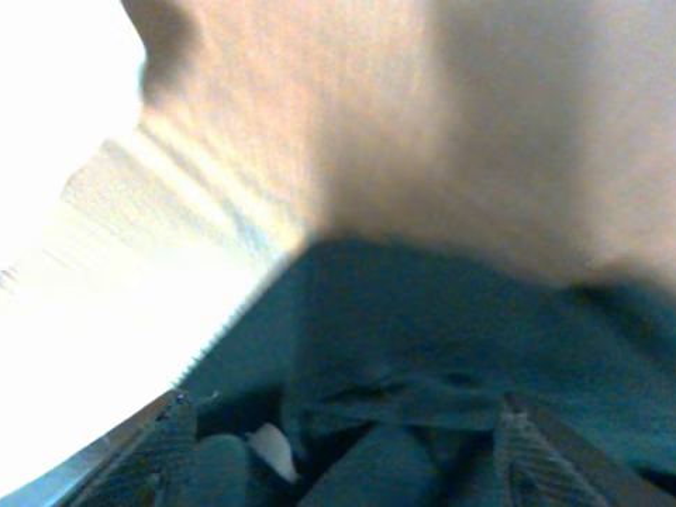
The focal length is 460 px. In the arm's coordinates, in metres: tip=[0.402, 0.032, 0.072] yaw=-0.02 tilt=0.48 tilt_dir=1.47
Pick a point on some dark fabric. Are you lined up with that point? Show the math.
Dark fabric: pixel (373, 357)
Where the gripper would land: (326, 342)
Error right in the image: about 0.020 m
Error up in the image: about -0.006 m
Image right, in the arm's axes = (cos(yaw), sin(yaw)) = (cos(-0.02), sin(-0.02)) = (1.000, -0.020)
Image up, in the arm's axes = (-sin(yaw), cos(yaw)) = (0.020, 1.000)
Move = error right * image right + error up * image up = 0.020 * (1.000, -0.020) + (-0.006) * (0.020, 1.000) = (0.020, -0.006) m
Goal = tip + move = (0.402, 0.032) + (0.020, -0.006) = (0.422, 0.026) m
Length of the move = sqrt(0.020^2 + (-0.006)^2) = 0.021 m
Lined up (within 0.02 m)? 0.021 >= 0.02, so no
